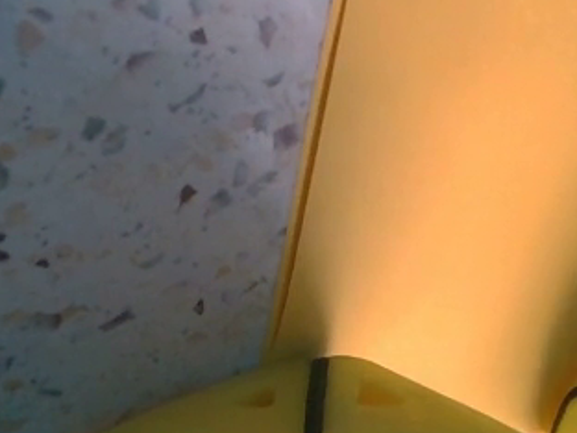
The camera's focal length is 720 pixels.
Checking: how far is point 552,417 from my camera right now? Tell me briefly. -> The z-distance from the camera to point 552,417 is 15.2 cm.
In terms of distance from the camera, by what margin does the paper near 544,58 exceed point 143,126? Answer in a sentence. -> Seen from the camera, the paper near 544,58 lies further off than point 143,126 by about 3.1 cm.
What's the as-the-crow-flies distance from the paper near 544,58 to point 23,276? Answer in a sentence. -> Taking depth into account, the paper near 544,58 and point 23,276 are 7.0 cm apart.
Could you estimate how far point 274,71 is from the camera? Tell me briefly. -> Point 274,71 has a depth from the camera of 6.8 cm.
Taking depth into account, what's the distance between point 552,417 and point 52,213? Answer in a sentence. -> Taking depth into account, point 552,417 and point 52,213 are 12.4 cm apart.
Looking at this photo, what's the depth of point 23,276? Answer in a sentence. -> Relative to the camera, point 23,276 sits at a depth of 6.3 cm.
